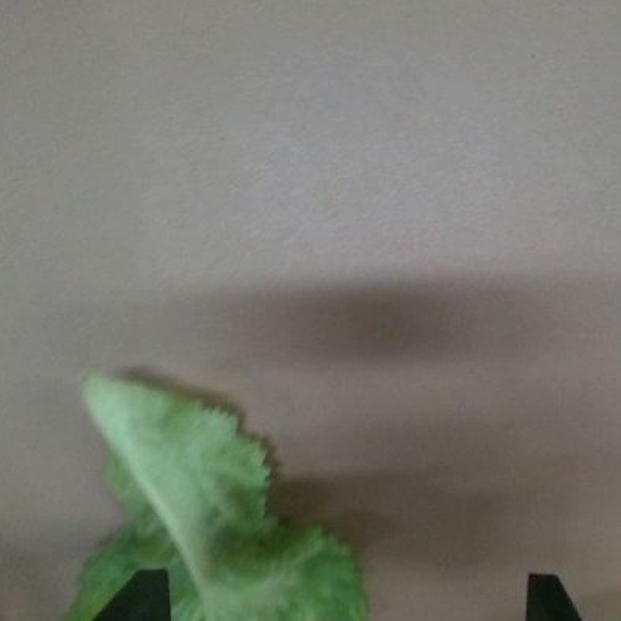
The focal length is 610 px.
Q1. distance left right from fingers to the green lettuce leaf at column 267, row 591? Give it in millimetres. A rough figure will do.
A1. 37 mm left

Q2. How far in front of the tool tip does the green lettuce leaf sit along the gripper's axis, ignoring sideways offset? Give it in millimetres. A rough figure will do.
A2. 63 mm

